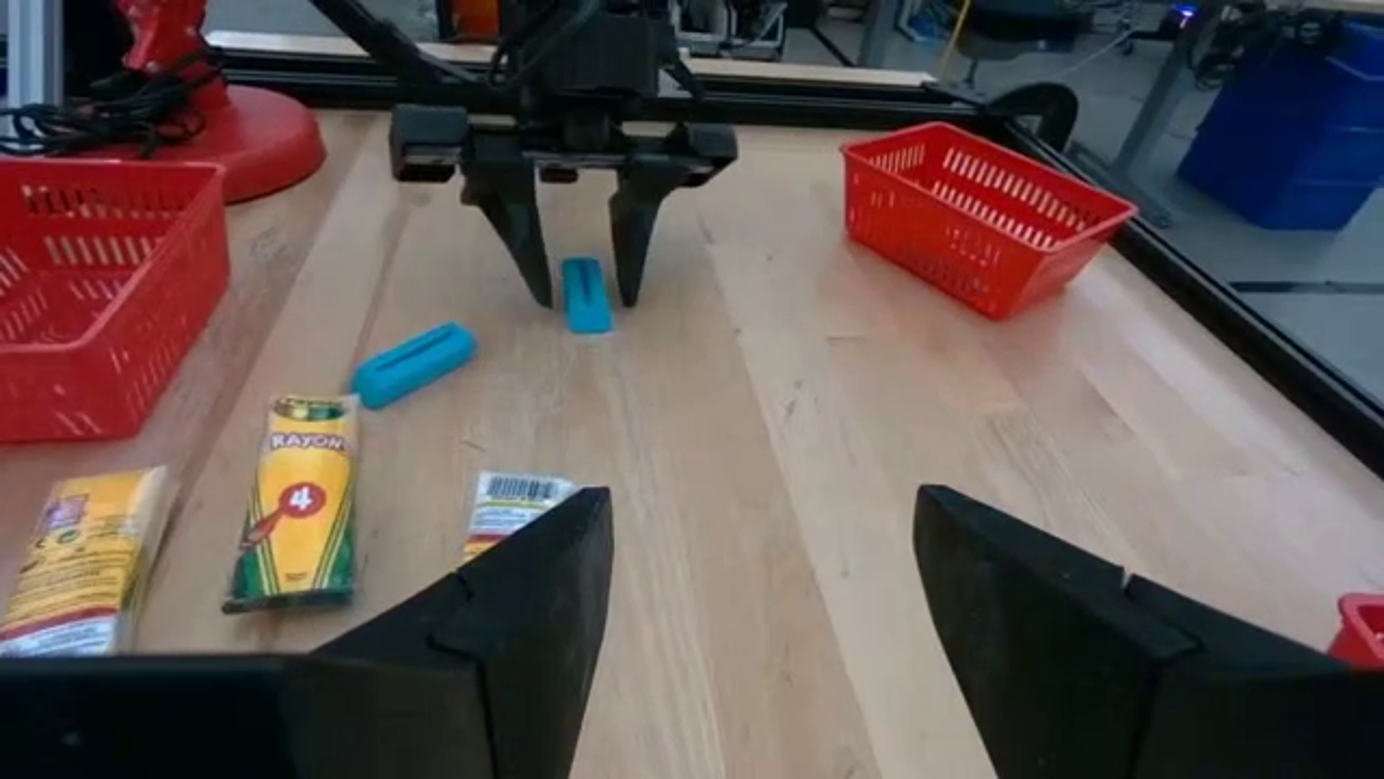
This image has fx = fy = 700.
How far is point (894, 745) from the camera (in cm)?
22.1
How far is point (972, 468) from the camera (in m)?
0.319
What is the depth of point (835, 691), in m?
0.233
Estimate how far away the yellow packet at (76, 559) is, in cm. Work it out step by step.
Real size ≈ 3.6 cm
Endpoints: (31, 545), (143, 580)
Apparent size = sqrt((143 - 31)^2 + (580 - 545)^2) = 117 px
Depth = focal length * real size / apparent size = 700 * 3.6 / 117 = 21.5 cm
